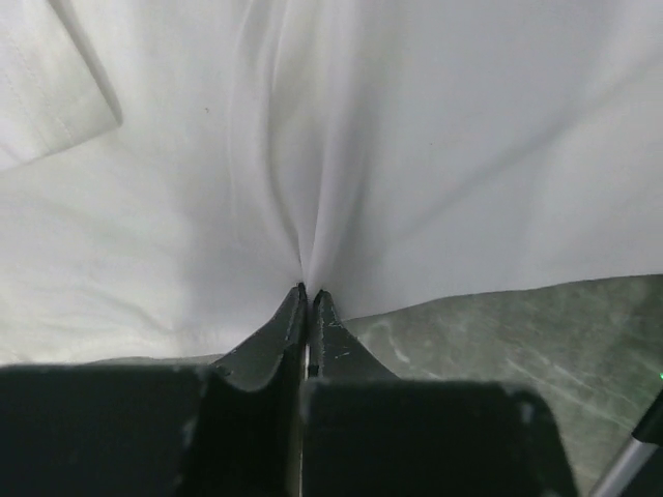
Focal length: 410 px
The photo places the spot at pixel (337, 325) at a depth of 10.7 centimeters.
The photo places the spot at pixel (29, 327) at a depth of 17.6 centimeters.
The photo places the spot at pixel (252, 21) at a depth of 11.9 centimeters.
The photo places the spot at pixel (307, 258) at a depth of 15.1 centimeters.
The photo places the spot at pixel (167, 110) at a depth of 13.3 centimeters.
